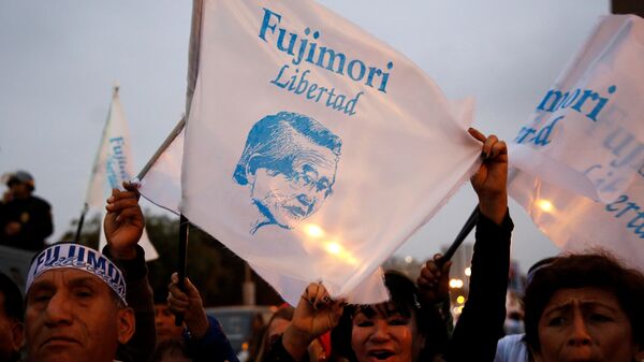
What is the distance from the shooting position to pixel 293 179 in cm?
301

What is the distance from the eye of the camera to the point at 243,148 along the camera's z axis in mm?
3049

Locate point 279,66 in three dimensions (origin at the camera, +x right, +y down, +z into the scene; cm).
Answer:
(-17, -45, 314)

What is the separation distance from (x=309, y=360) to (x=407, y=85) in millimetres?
1309

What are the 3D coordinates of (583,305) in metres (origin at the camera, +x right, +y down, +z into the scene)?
(0.97, 0.46, 2.97)

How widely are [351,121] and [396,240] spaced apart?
0.54 m

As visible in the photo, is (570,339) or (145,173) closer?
(570,339)

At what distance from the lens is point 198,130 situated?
9.97 ft

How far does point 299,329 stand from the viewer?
2.74m

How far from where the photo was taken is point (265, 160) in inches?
119

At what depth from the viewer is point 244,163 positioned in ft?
9.95

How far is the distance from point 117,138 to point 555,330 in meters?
4.85

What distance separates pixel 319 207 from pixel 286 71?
22.2 inches

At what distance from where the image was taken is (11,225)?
23.9 ft

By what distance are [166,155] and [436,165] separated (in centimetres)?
124

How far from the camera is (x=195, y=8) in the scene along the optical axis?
3.19 m

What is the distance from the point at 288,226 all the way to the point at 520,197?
123 centimetres

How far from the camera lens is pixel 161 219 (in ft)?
189

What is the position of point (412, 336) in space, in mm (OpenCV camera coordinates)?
(390, 669, 3434)

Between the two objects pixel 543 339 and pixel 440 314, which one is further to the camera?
pixel 440 314
